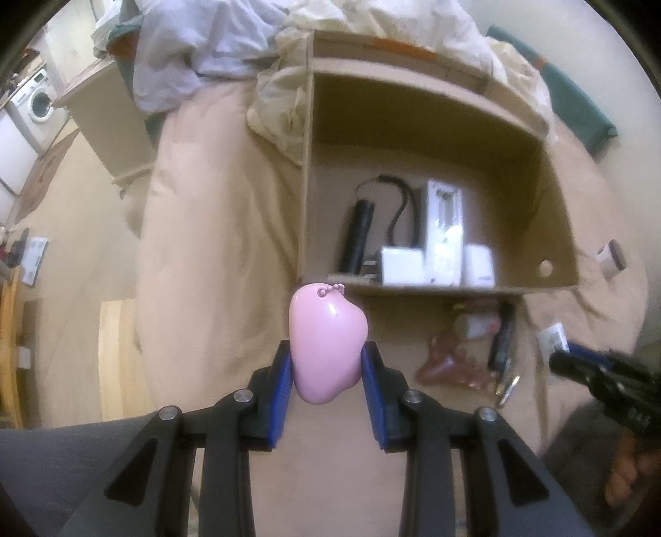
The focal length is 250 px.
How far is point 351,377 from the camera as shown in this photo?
0.106 meters

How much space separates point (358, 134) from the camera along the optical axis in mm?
246

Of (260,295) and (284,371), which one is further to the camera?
(260,295)

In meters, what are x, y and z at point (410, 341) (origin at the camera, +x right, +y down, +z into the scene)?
(0.076, 0.056, 0.222)

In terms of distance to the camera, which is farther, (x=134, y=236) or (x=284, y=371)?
(x=134, y=236)

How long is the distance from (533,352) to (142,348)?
1.423 feet

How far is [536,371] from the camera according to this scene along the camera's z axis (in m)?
0.218

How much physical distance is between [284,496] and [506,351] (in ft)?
0.870

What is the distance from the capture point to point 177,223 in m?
0.241

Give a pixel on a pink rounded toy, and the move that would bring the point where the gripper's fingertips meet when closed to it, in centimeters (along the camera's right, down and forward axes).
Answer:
(328, 343), offset (0.0, -0.9, -2.8)

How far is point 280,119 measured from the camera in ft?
0.849

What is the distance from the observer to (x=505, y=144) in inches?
8.68

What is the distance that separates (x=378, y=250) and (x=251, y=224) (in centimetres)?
12.9

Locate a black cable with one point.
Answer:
(414, 215)

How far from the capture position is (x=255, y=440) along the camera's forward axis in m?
0.062

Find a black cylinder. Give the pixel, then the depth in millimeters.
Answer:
(359, 231), 235 millimeters

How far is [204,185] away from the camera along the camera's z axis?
0.260 metres

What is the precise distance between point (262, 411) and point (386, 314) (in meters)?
0.174

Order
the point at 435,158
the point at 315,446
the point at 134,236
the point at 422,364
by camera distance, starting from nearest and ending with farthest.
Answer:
the point at 315,446
the point at 422,364
the point at 435,158
the point at 134,236

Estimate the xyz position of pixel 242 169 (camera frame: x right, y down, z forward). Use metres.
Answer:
(-0.101, -0.133, 0.271)
